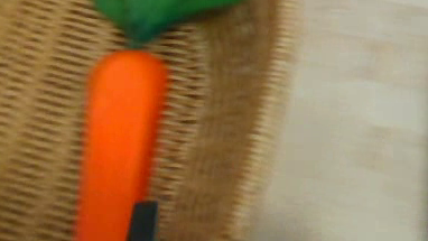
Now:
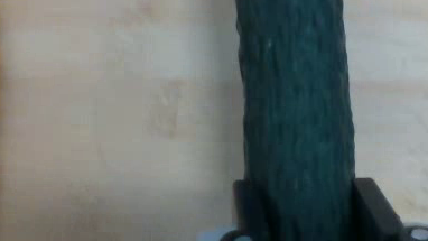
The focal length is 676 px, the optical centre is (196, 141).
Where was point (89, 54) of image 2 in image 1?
[319, 95]
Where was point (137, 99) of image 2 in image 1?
[353, 136]
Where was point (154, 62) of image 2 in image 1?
[370, 111]
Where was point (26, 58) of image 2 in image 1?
hidden
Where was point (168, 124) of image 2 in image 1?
[376, 161]
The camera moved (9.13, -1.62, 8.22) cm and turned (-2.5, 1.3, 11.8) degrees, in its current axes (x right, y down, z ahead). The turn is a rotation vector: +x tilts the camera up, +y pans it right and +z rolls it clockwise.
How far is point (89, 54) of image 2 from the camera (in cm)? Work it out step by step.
Match in image 1: (319, 95)
Lens distortion: small
Corrected for the turn = (319, 95) rotated by (2.5, -1.3, -11.8) degrees = (289, 43)
Parallax in x = 289 - 89 = 200 px
Pixels from centre = 289 - 196 = 93 px
Depth = (focal length · move right - pixels from centre · move ahead) / parallax = (676 · 9.13 - 93 · 8.22) / 200 = (6171.88 - 764.46) / 200 = 5407.42 / 200 = 27.0 cm
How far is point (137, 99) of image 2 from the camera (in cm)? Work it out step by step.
Match in image 1: (353, 136)
Lens distortion: small
Corrected for the turn = (353, 136) rotated by (2.5, -1.3, -11.8) degrees = (330, 76)
Parallax in x = 330 - 137 = 193 px
Pixels from centre = 330 - 196 = 134 px
Depth = (focal length · move right - pixels from centre · move ahead) / parallax = (676 · 9.13 - 134 · 8.22) / 193 = (6171.88 - 1101.48) / 193 = 5070.4 / 193 = 26.3 cm
